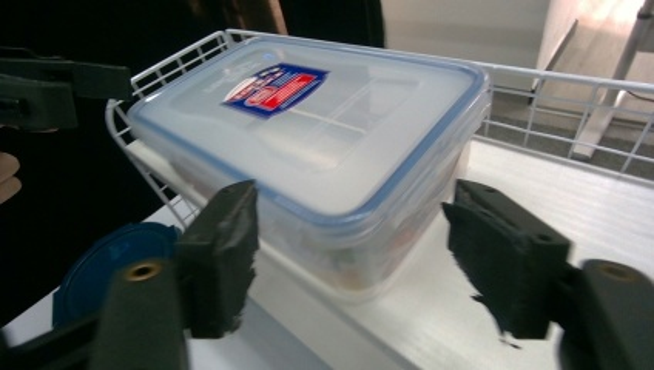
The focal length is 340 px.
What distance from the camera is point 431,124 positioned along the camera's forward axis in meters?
0.144

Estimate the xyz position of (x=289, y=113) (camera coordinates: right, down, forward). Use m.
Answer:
(-0.019, -0.036, 0.171)

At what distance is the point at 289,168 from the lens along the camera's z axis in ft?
0.460

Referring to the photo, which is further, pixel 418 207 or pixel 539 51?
pixel 539 51

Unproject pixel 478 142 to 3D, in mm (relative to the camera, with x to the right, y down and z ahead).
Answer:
(102, -28, 225)

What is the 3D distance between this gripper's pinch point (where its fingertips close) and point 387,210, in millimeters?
17

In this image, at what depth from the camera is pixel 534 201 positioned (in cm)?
18.5

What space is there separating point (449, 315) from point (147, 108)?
0.208 m

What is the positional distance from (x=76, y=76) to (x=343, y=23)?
127.6 centimetres

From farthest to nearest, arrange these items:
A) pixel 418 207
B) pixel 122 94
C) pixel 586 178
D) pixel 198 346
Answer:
pixel 198 346, pixel 122 94, pixel 586 178, pixel 418 207

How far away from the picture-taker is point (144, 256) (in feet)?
1.350

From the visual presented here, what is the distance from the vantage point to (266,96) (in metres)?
0.188

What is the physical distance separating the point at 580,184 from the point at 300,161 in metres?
0.161

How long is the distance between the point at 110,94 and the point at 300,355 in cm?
29.7

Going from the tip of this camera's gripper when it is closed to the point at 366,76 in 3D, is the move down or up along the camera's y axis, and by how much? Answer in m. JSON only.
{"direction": "up", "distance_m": 0.066}

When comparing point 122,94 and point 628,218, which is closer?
point 628,218

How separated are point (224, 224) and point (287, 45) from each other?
7.55 inches

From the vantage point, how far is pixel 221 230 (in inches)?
2.86

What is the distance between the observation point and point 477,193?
0.088 m

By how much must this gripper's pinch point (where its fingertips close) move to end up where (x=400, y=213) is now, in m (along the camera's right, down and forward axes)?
(0.020, 0.005, 0.020)

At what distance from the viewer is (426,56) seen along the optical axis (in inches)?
7.17

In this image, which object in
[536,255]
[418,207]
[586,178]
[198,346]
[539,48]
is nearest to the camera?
[536,255]

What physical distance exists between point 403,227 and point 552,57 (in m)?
1.977

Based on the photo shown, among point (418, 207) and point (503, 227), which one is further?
point (418, 207)

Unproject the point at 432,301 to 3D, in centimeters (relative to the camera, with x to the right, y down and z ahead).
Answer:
(4.9, 5.4, 15.5)

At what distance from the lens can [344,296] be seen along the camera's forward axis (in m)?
0.162

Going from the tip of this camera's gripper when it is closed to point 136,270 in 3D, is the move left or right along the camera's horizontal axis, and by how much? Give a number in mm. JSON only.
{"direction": "left", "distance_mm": 46}
